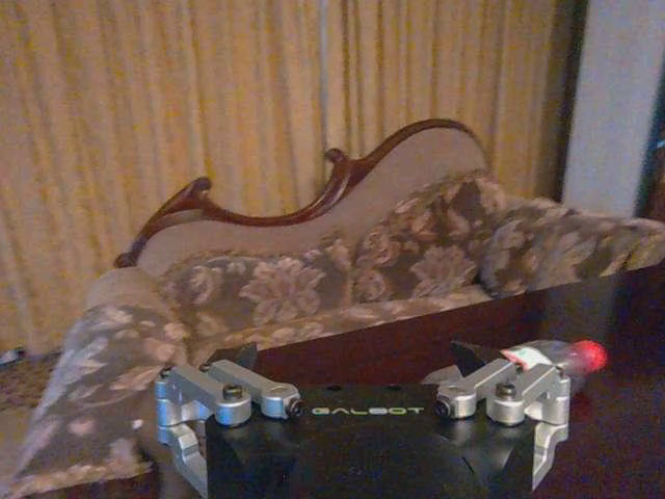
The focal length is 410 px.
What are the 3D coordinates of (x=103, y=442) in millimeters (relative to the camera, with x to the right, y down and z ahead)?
(-399, 325, 703)

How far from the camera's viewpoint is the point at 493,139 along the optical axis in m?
2.60

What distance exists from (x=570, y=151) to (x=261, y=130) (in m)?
1.77

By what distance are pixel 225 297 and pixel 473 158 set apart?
1295 mm

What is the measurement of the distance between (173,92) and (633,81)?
2.20m

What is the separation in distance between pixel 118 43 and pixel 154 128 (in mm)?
363

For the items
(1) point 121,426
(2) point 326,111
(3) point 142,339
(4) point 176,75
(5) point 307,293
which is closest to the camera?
(1) point 121,426

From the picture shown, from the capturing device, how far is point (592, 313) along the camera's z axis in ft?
1.98

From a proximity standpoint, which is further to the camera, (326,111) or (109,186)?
(326,111)

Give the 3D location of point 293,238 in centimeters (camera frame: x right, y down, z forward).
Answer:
(-15.6, -6.4, 160.5)

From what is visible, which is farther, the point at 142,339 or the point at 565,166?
the point at 565,166

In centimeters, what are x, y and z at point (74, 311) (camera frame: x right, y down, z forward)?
(-125.9, 27.4, 197.4)

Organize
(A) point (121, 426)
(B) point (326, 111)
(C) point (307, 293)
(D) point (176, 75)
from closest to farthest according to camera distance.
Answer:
1. (A) point (121, 426)
2. (C) point (307, 293)
3. (D) point (176, 75)
4. (B) point (326, 111)

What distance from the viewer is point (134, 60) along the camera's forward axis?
5.792 ft

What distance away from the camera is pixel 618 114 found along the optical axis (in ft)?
6.79

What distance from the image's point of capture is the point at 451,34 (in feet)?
7.60

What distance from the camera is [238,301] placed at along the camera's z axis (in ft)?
4.51

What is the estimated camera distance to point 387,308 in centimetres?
147.9

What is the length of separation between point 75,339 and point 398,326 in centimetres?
89.2

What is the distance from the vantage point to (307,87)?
205.2 cm

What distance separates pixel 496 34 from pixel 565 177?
945mm

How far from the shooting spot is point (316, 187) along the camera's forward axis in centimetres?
220.7
